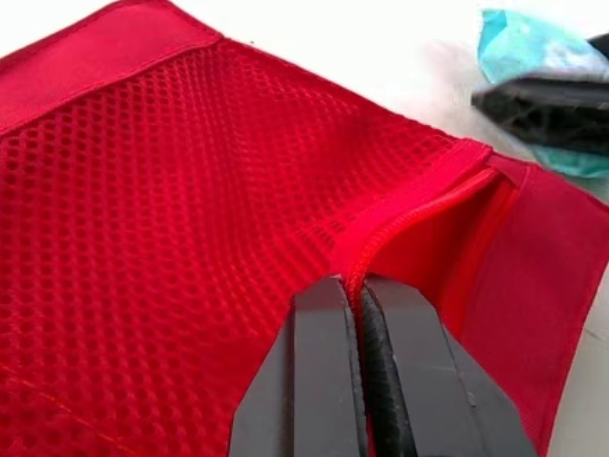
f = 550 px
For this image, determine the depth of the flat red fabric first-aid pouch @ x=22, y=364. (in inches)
Roughly 4.6 in.
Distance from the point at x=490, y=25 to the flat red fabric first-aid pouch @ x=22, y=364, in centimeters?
Roughly 22.3 cm.
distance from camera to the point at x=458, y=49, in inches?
Roughly 11.2 in.
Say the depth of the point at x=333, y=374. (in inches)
Roughly 2.6 in.
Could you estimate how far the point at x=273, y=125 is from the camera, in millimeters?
Roughly 190 mm.
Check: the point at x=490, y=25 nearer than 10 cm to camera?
No.
